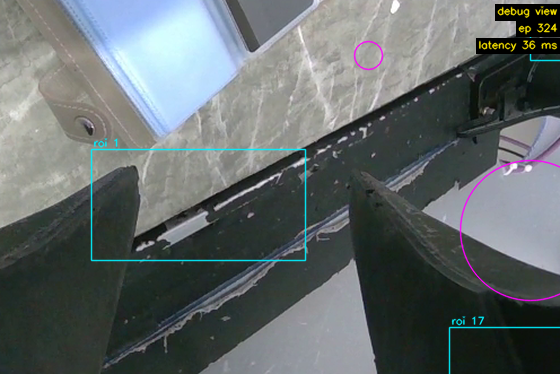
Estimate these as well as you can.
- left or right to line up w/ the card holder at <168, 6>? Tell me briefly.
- left
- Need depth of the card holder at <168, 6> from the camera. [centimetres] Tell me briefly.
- That's 23.5 cm.
